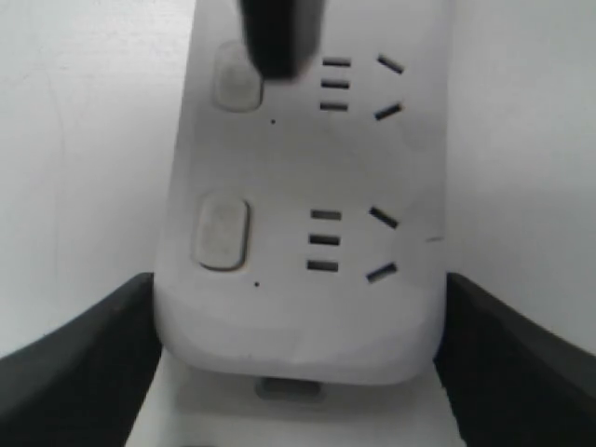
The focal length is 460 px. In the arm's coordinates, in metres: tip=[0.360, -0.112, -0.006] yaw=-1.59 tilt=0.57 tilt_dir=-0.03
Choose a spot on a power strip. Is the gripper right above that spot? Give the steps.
Power strip: pixel (298, 317)
Where the gripper would land: (302, 324)
Offset right in the image ≈ -0.001 m
Offset up in the image ≈ 0.002 m
Image right, in the arm's axes = (cos(yaw), sin(yaw)) = (cos(-1.59), sin(-1.59)) = (-0.019, -1.000)
Image up, in the arm's axes = (-sin(yaw), cos(yaw)) = (1.000, -0.019)
Move = offset right * image right + offset up * image up = -0.001 * (-0.019, -1.000) + 0.002 * (1.000, -0.019) = (0.002, 0.001) m
Goal = tip + move = (0.360, -0.112) + (0.002, 0.001) = (0.362, -0.111) m
Length of the move = sqrt(0.002^2 + 0.001^2) = 0.002 m
Lined up (within 0.02 m)? 0.002 < 0.02, so yes
